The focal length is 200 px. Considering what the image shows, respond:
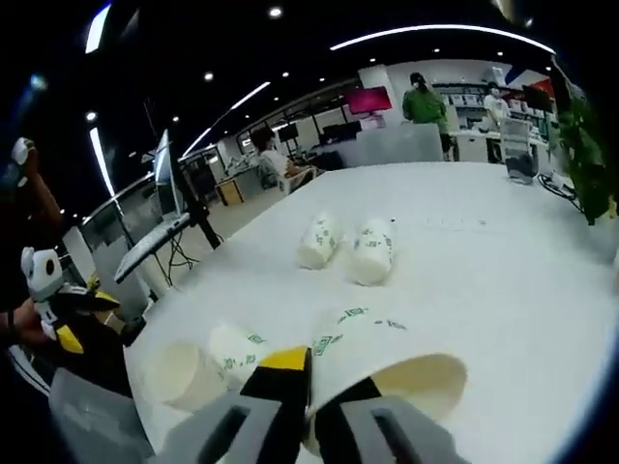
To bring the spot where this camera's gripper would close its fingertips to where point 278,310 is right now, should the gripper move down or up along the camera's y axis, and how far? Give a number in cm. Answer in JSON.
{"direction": "down", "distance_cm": 4.1}

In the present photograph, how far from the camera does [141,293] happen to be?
0.725m

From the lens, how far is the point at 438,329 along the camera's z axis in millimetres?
187

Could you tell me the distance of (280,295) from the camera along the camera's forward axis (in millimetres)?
333

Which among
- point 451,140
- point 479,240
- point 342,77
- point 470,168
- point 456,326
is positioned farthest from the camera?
point 342,77

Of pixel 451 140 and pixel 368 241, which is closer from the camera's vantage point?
pixel 368 241

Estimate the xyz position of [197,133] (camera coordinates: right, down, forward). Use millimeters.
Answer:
(-3225, -3292, 4542)

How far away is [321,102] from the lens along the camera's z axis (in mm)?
4339

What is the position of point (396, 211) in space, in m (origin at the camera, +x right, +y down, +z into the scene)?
(0.208, -0.089, 0.457)

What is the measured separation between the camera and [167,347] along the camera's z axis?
158 mm

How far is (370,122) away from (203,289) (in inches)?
112.24

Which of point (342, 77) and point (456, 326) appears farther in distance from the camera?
point (342, 77)

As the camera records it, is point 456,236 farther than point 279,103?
No

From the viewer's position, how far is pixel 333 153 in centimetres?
386.3

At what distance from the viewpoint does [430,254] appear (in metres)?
0.294

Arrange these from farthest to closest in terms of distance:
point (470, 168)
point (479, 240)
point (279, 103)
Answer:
point (279, 103) → point (470, 168) → point (479, 240)

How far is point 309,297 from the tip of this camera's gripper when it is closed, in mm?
182

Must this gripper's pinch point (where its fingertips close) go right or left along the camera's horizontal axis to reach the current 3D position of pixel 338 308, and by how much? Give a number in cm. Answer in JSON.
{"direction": "right", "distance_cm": 2.7}

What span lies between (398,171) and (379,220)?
58.5 cm

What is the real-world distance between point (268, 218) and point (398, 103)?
4661 millimetres

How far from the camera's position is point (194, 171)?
5.022m

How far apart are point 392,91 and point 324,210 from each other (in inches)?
179.62

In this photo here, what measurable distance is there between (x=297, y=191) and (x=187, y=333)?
744 millimetres

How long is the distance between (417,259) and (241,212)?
164.36 inches

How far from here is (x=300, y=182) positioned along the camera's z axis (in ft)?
6.367

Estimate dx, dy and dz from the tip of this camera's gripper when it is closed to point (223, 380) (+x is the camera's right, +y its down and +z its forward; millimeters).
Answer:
(-97, 76, 31)

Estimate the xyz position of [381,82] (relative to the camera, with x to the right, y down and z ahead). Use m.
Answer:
(1.572, -3.645, 3.175)
